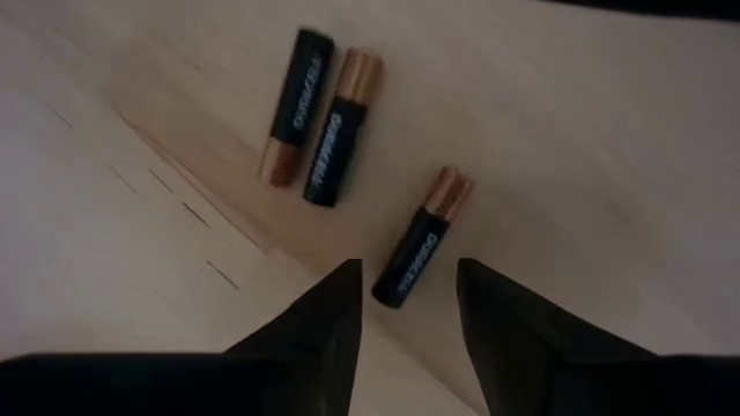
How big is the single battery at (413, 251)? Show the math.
Physical span ≈ 4.2 cm
Opposite edges: (382, 303), (461, 172)
Span in the image = sqrt((461 - 382)^2 + (303 - 172)^2) = 153 px
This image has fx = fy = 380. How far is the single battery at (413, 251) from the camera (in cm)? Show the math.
Distance from the camera = focal length * physical span / span in the image = 380 * 4.2 / 153 = 10.4 cm
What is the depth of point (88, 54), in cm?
11.5
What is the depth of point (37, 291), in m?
0.135
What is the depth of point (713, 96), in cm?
9.0
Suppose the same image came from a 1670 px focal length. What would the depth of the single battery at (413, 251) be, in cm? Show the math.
Distance from the camera = focal length * physical span / span in the image = 1670 * 4.2 / 153 = 45.8 cm
